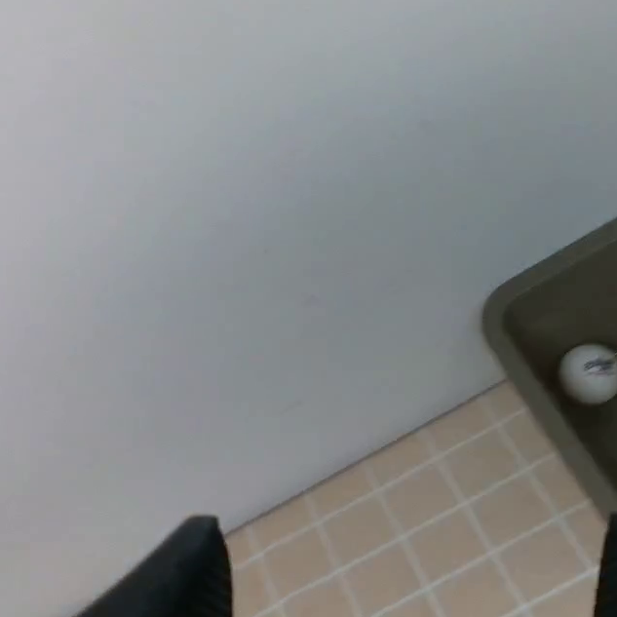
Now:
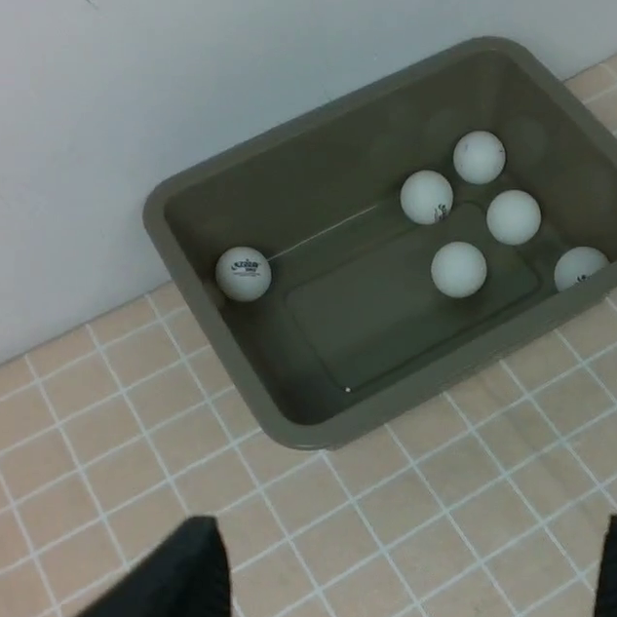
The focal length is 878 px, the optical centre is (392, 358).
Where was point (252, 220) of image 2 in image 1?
[595, 314]
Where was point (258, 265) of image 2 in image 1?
[612, 363]
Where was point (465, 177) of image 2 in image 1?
out of view
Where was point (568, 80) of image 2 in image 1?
out of view
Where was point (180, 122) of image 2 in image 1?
[526, 220]
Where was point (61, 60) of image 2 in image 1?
[412, 179]
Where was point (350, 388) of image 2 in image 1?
out of view
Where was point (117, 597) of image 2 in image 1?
on the gripper
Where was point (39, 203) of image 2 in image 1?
[383, 318]
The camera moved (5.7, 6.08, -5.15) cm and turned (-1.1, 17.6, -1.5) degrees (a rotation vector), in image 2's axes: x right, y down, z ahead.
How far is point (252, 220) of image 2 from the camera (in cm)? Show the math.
Match in image 1: (595, 314)
Lens distortion: small
Without the rotation = (595, 314) rotated by (1.1, -17.6, 1.5) degrees = (323, 300)
Shift in y = 300 − 220 = 80 px
Pixels from centre = 300 − 358 = -58 px
Depth = (focal length × move down − pixels from centre × move ahead) ÷ shift = (878 × 6.08 − (-58) × (-5.15)) ÷ 80 = (5338.24 − 298.7) ÷ 80 = 5039.54 ÷ 80 = 63.0 cm
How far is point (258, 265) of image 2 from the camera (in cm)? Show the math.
Match in image 1: (612, 363)
Lens distortion: small
Without the rotation = (612, 363) rotated by (1.1, -17.6, 1.5) degrees = (338, 348)
Shift in y = 348 − 265 = 83 px
Pixels from centre = 348 − 358 = -10 px
Depth = (focal length × move down − pixels from centre × move ahead) ÷ shift = (878 × 6.08 − (-10) × (-5.15)) ÷ 83 = (5338.24 − 51.5) ÷ 83 = 5286.74 ÷ 83 = 63.7 cm
